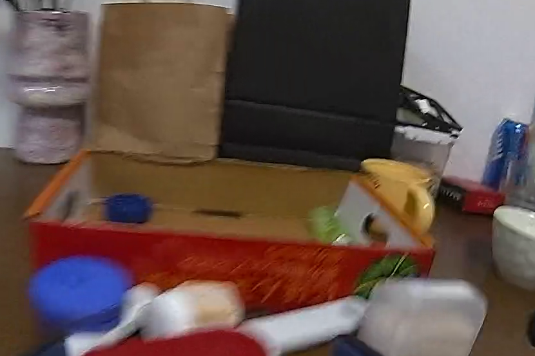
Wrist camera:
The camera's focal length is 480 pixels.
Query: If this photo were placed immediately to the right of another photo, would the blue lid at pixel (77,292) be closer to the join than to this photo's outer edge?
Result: yes
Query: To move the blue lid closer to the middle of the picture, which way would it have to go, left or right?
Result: right
